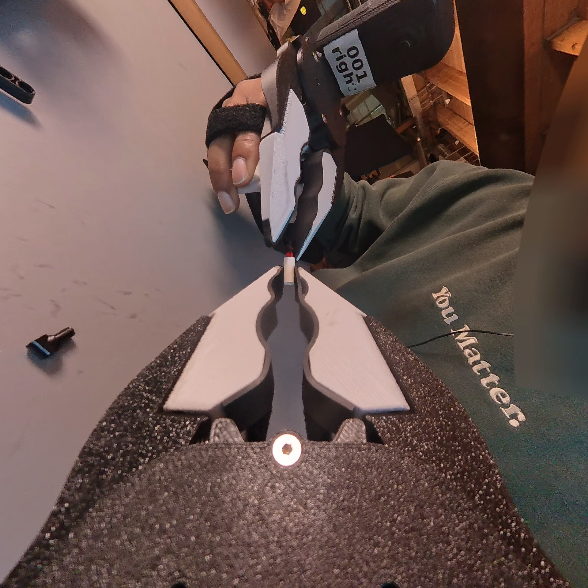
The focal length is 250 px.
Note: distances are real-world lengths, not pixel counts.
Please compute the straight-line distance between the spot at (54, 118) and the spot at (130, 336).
My estimate is 14.8 centimeters.
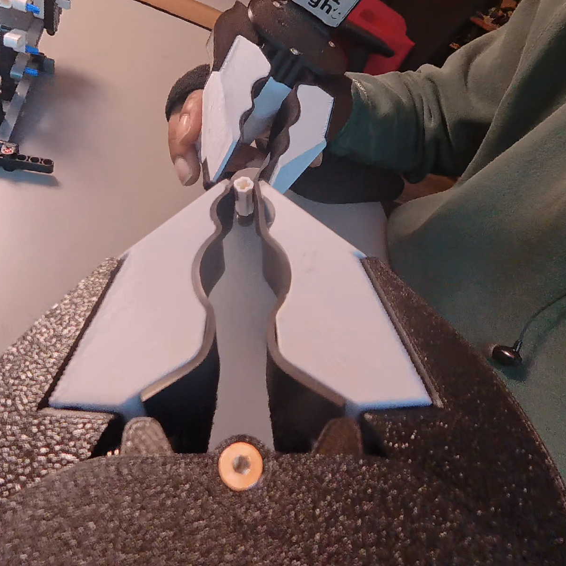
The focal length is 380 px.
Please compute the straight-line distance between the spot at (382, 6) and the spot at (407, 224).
My estimate is 86.7 centimeters.
